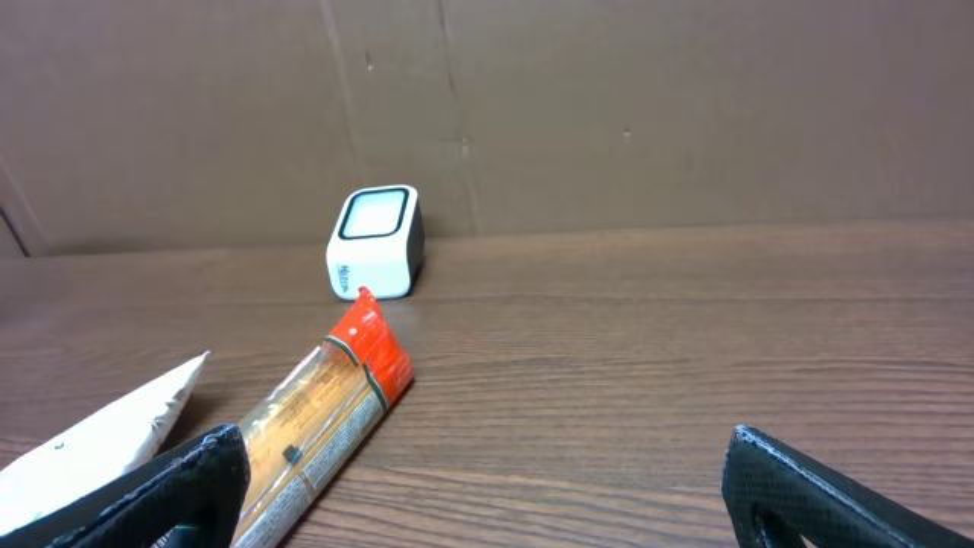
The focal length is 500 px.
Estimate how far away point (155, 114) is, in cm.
69.8
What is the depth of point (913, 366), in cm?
34.4
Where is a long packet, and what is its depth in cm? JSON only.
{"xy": [320, 413], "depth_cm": 30.7}
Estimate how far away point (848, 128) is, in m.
0.517
